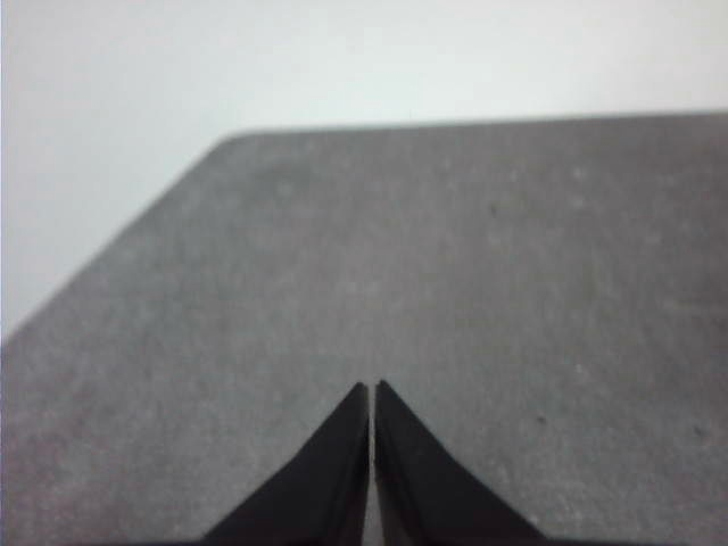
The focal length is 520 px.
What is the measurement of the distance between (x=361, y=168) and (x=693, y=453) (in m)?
0.413

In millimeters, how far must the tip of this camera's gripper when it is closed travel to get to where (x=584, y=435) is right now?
170

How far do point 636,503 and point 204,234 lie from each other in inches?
14.66

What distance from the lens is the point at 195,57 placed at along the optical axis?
65.9 centimetres

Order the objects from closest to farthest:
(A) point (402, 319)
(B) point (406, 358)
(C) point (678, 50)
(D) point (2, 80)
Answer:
(B) point (406, 358) < (A) point (402, 319) < (C) point (678, 50) < (D) point (2, 80)

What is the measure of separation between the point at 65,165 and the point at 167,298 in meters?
0.505

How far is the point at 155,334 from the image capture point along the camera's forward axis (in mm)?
337

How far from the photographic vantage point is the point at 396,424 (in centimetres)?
9.8

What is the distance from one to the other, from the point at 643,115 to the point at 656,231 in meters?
0.317

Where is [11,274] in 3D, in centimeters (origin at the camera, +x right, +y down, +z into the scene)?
(-58.3, 0.2, 83.9)

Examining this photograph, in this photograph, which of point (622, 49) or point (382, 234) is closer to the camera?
point (382, 234)

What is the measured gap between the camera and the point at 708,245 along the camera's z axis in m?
0.387

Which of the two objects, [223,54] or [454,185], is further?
[223,54]

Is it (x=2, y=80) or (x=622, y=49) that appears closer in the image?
(x=622, y=49)

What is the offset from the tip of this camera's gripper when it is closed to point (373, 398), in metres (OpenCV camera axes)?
(0.000, 0.038, 0.156)

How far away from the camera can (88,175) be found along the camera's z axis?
0.752 meters

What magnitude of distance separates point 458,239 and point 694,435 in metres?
0.216

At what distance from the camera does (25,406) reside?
29.0 cm

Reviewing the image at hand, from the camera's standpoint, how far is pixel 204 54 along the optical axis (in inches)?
25.84

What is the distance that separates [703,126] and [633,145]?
0.361 ft

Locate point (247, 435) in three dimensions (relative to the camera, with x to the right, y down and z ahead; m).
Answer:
(-0.064, 0.082, 0.263)

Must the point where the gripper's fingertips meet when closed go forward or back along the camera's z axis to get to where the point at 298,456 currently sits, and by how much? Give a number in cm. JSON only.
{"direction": "back", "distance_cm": 3.5}

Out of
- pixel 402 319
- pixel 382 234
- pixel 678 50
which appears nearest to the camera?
pixel 402 319

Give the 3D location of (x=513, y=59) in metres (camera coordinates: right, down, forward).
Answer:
(0.173, -0.263, 0.638)

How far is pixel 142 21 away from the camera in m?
0.641

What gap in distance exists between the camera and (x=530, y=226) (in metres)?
0.428

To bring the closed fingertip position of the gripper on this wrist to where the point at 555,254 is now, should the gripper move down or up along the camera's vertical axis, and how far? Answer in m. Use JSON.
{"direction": "up", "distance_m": 0.044}
